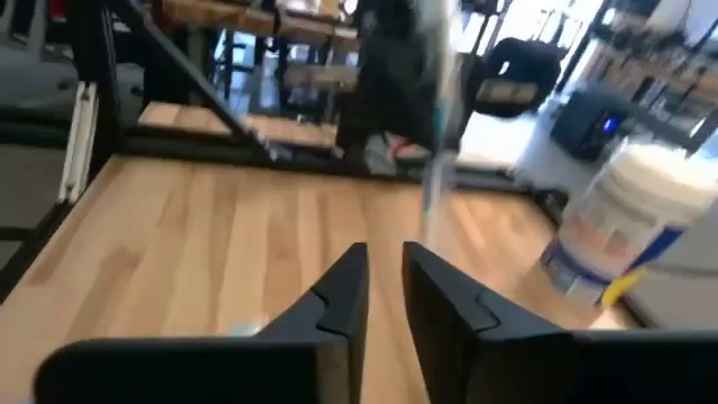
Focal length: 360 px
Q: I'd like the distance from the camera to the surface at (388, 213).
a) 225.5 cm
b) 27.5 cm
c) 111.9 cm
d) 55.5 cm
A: d) 55.5 cm
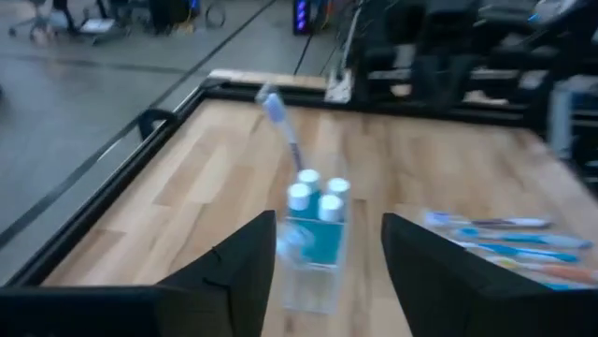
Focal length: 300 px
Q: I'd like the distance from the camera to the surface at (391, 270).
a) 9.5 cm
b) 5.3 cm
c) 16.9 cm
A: a) 9.5 cm
